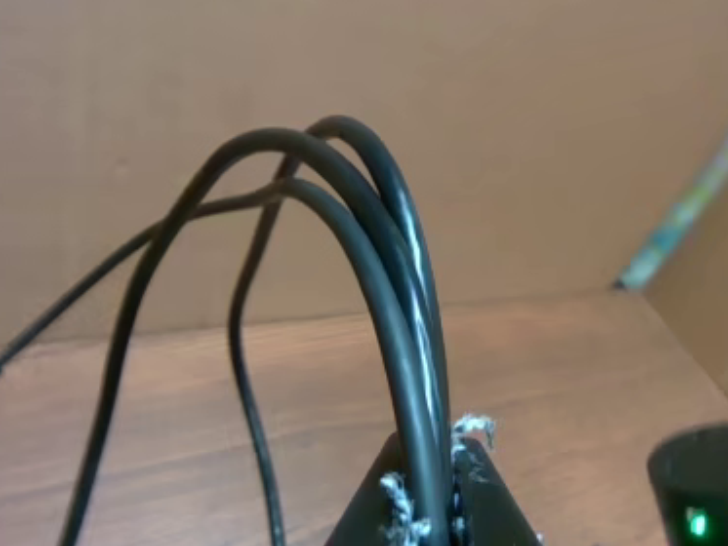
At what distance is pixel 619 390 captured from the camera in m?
0.885

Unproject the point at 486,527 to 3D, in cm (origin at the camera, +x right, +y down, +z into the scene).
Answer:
(1.3, 2.6, 6.6)

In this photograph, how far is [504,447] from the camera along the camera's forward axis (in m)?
0.762

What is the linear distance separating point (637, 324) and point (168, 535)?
0.759m

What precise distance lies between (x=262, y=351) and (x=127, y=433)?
17.1 centimetres

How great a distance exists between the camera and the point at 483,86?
2.157ft

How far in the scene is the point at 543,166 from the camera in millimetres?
778

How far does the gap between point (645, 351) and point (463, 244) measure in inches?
14.79

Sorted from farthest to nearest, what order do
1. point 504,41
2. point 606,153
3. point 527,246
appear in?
point 527,246
point 606,153
point 504,41

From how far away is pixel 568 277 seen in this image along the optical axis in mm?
986

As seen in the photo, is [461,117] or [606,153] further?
[606,153]

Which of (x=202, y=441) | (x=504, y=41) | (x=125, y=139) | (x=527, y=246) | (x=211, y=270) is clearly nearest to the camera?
(x=125, y=139)

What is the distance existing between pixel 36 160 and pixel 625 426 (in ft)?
2.461

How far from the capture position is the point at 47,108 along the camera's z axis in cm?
53.6

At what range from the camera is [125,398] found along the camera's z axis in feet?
2.254

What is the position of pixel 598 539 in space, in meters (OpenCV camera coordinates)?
(0.266, 0.302, 0.702)

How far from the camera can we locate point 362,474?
0.690 metres

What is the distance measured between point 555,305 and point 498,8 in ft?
1.740

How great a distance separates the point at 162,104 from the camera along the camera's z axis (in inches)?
22.21

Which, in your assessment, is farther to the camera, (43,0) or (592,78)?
(592,78)

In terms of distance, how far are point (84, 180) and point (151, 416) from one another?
0.245 m

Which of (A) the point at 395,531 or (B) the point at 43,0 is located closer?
(A) the point at 395,531

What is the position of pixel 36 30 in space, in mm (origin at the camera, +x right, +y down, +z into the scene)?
(-240, -181, 493)
